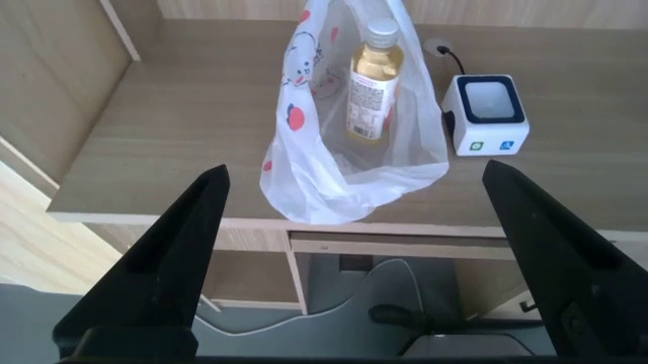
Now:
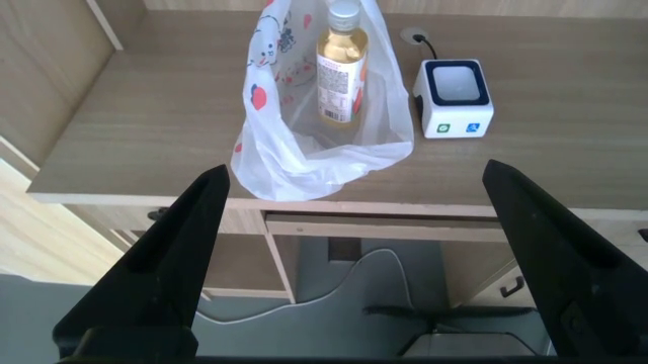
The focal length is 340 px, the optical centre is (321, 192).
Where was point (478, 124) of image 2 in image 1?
[512, 142]
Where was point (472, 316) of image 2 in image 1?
[487, 329]
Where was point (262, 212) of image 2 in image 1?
[288, 232]
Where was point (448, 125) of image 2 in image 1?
[481, 143]
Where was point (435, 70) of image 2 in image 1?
[468, 86]
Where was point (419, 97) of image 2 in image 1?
[450, 113]
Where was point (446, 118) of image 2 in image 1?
[479, 136]
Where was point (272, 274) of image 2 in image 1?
[288, 287]
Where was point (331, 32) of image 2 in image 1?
[367, 49]
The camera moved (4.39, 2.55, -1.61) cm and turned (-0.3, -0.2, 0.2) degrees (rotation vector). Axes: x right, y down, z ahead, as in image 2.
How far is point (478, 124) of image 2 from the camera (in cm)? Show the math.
Match in image 1: (512, 142)
Lens distortion: small
Corrected for the turn = (512, 142) rotated by (0.3, 0.2, -0.2) degrees = (514, 139)
Shift in x = 514 − 478 = 36 px
Pixels from centre = 514 − 321 = 193 px
Depth = (focal length × move right − pixels from centre × move ahead) ÷ shift = (340 × 4.39 − 193 × (-1.61)) ÷ 36 = (1492.6 − (-310.73)) ÷ 36 = 1803.33 ÷ 36 = 50.1 cm
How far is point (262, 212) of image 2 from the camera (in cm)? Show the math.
Match in image 1: (288, 232)
Lens distortion: small
Corrected for the turn = (288, 232) rotated by (0.3, 0.2, -0.2) degrees = (289, 230)
Shift in x = 289 − 262 = 27 px
Pixels from centre = 289 − 321 = -32 px
Depth = (focal length × move right − pixels from centre × move ahead) ÷ shift = (340 × 4.39 − (-32) × (-1.61)) ÷ 27 = (1492.6 − 51.52) ÷ 27 = 1441.08 ÷ 27 = 53.4 cm
